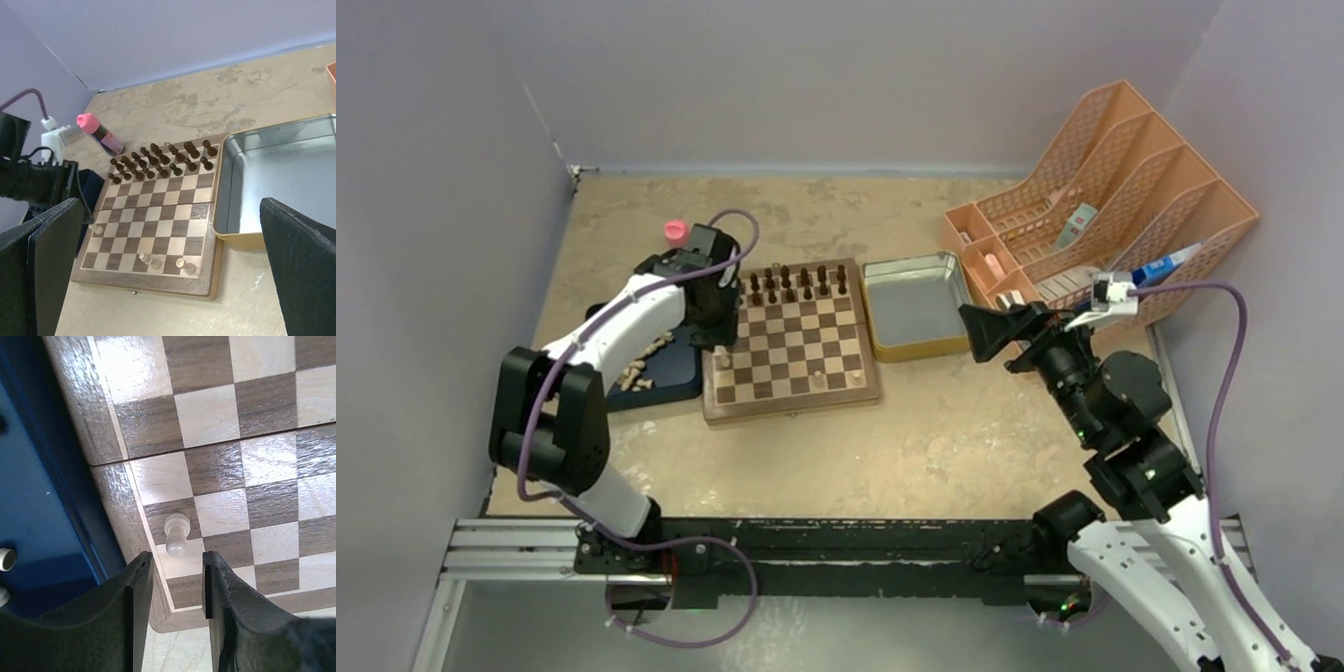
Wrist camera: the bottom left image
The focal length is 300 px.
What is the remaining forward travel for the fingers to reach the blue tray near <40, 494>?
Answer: Approximately 2.3in.
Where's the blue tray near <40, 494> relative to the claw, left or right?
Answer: My answer: left.
